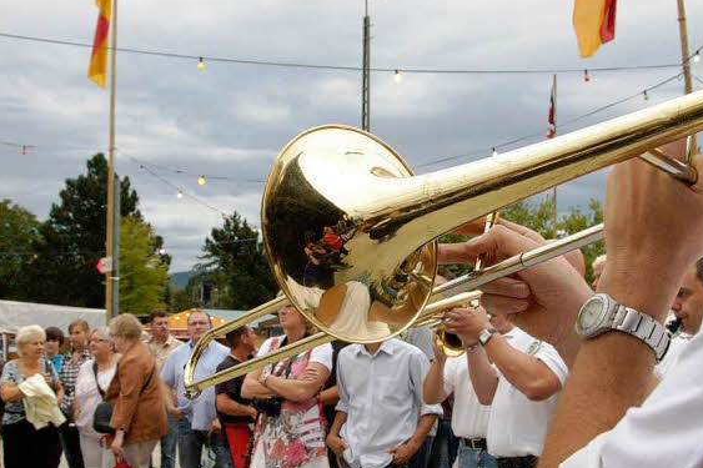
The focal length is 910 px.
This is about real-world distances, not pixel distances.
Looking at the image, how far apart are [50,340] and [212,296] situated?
51233mm

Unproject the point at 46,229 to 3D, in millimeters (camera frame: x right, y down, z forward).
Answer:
(-17121, -263, 51480)

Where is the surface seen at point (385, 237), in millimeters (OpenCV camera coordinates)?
(55, 7, 1487)

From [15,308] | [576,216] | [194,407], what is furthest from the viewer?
[576,216]

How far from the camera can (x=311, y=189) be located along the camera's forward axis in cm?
165

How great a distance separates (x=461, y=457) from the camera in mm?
5196

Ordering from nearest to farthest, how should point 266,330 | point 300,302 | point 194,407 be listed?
point 300,302
point 194,407
point 266,330

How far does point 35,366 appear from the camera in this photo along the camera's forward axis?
30.0 feet

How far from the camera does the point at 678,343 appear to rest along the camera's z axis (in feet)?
12.4

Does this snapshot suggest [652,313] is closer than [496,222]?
Yes

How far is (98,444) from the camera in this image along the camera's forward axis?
8990 millimetres

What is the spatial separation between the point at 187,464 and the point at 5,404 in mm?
1871

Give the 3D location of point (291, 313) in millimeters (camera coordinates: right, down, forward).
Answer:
(-410, 548, 6235)

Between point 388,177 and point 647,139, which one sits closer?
point 647,139

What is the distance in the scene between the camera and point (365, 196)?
5.15 feet

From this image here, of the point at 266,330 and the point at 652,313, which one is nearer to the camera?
the point at 652,313

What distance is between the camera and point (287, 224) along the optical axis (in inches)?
64.4

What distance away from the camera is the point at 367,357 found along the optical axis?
20.1 ft

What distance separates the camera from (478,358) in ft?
15.7

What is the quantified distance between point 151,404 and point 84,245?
4468cm

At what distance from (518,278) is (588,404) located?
2.47 feet

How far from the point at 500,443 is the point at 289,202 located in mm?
3056

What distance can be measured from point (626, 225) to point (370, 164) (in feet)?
2.26
